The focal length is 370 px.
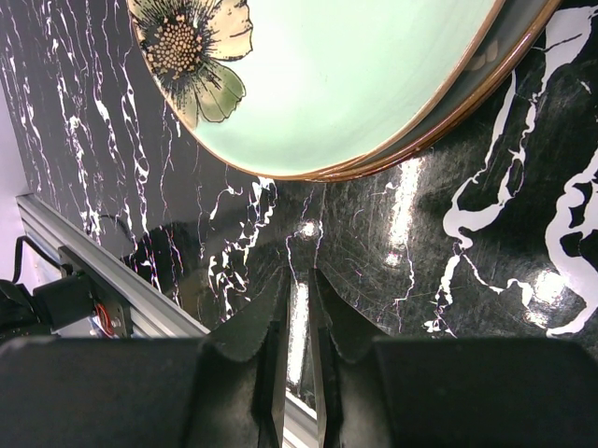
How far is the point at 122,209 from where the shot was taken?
387 mm

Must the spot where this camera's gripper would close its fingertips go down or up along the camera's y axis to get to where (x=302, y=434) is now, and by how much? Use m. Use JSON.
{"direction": "down", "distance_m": 0.146}

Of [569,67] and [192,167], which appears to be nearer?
[569,67]

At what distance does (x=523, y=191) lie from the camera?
0.470 ft

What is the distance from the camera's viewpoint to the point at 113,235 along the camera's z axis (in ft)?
1.395

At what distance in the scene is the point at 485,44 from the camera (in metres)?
0.106

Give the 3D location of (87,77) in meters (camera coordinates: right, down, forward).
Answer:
(-0.210, -0.146, 0.353)

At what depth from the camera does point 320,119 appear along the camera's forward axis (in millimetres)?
150

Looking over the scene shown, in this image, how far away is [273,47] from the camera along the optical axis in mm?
162

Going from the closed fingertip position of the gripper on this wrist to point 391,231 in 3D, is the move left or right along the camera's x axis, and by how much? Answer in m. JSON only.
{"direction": "right", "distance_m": 0.047}

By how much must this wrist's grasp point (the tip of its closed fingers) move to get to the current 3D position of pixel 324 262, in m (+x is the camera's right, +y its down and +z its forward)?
(0.015, 0.002, 0.073)

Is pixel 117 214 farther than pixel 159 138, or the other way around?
pixel 117 214

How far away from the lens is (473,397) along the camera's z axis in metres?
0.030

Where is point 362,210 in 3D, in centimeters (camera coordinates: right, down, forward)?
(3.1, -0.9, 19.4)

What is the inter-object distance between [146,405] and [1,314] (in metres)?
0.501

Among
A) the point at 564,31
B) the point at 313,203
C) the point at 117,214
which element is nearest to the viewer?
the point at 564,31

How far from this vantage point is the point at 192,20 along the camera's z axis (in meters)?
0.188

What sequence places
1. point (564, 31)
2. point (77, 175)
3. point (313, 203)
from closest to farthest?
1. point (564, 31)
2. point (313, 203)
3. point (77, 175)

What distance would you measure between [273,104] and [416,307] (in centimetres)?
12.4

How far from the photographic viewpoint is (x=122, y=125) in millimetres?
334

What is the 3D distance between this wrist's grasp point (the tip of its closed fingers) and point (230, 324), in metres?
0.062

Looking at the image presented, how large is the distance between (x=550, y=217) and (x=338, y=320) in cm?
10.3

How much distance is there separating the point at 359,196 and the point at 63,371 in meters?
0.172

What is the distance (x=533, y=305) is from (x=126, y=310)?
0.444 m

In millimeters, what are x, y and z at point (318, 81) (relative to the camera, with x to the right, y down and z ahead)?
(6, -60, 149)

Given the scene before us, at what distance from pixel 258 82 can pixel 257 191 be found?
0.277ft
